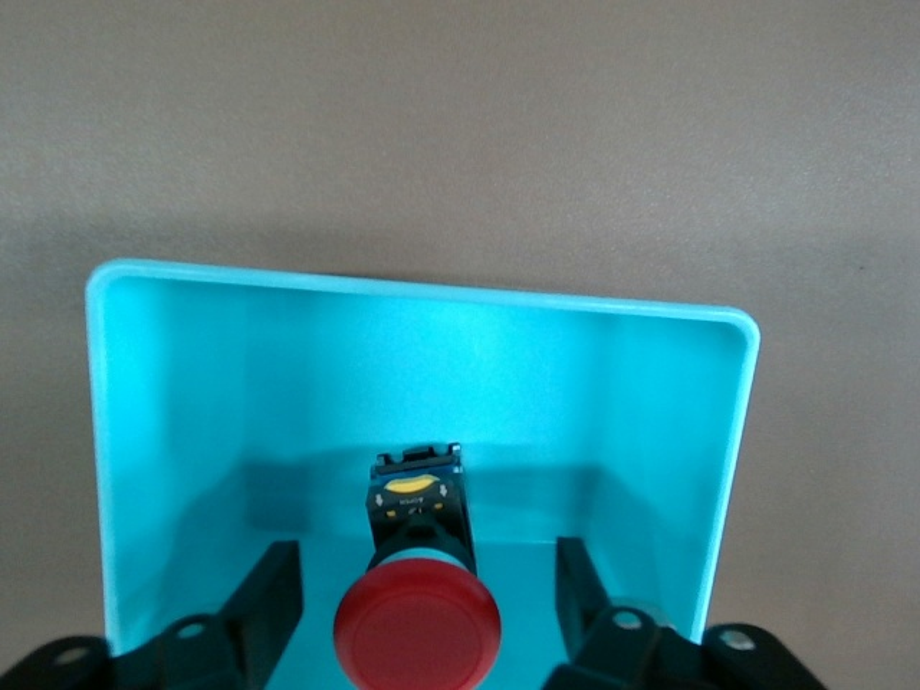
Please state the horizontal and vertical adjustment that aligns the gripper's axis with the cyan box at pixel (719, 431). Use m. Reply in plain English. 0.070 meters to the right and 0.046 meters up, then it's aligned.
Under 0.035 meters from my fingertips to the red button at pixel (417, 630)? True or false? false
